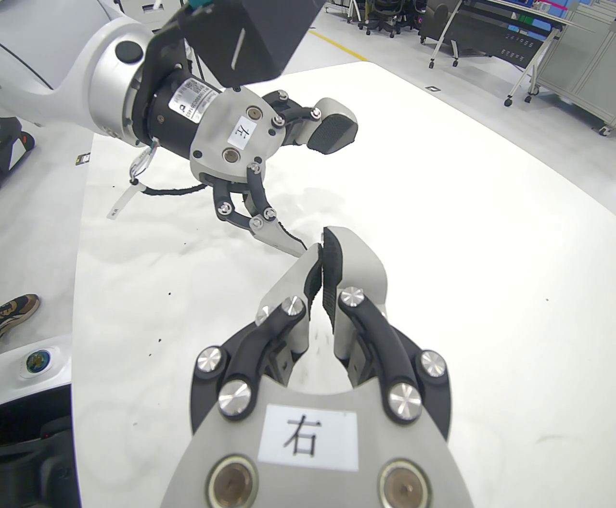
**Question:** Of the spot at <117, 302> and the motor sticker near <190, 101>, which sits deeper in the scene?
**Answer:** the spot at <117, 302>

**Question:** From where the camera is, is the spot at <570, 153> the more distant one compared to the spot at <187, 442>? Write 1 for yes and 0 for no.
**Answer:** 1

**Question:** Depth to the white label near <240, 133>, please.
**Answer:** 16.2 centimetres

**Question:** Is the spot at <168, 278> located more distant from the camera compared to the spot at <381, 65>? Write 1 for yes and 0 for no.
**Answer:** 0

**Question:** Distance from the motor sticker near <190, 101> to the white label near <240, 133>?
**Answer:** 3.6 centimetres

